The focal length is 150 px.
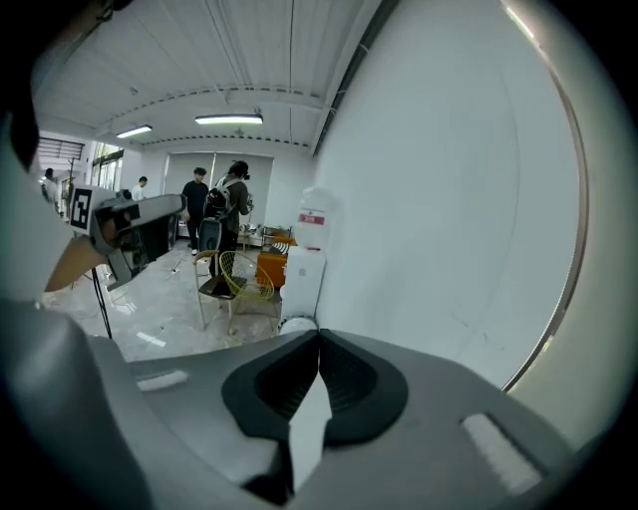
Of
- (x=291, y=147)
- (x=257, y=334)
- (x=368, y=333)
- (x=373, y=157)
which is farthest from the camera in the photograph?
(x=291, y=147)

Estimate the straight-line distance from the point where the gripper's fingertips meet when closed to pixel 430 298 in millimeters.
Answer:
300

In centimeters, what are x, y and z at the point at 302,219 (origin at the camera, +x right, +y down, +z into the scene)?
(-12.6, -26.2, 108.0)

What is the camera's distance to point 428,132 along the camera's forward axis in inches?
11.44

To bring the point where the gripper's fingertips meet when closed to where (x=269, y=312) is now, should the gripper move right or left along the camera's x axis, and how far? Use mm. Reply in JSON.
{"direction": "left", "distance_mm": 566}

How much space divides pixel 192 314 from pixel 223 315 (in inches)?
13.29

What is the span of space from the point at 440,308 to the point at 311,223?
93.6cm

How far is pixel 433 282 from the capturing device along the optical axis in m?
0.276

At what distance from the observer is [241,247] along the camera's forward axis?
3.619 m

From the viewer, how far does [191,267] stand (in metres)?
2.123

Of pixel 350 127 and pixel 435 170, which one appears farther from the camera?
pixel 350 127

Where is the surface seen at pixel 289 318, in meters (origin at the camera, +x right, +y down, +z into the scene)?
(-0.229, 0.479, 1.085)

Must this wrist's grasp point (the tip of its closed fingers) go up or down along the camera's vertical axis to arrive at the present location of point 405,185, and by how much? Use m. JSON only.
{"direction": "up", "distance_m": 0.262}

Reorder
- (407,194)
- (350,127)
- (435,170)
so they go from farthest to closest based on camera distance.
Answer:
(350,127), (407,194), (435,170)

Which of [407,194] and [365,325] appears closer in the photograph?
[407,194]

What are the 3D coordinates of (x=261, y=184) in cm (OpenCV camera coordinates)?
(-152.6, -185.9, 360.9)

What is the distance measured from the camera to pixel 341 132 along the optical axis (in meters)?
1.259

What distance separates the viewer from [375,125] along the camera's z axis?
58.6 cm

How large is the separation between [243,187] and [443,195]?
6.362 ft

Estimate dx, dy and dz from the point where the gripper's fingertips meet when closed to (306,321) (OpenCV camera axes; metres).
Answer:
(-0.089, 0.426, 0.933)

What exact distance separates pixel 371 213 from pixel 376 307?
36.1 cm

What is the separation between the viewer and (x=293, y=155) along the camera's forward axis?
11.191 feet

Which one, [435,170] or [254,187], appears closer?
[435,170]

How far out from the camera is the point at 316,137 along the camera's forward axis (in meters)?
2.508

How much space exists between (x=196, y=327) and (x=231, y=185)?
155.3cm

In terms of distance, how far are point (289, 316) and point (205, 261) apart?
234.1 centimetres

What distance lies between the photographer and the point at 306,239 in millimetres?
1124
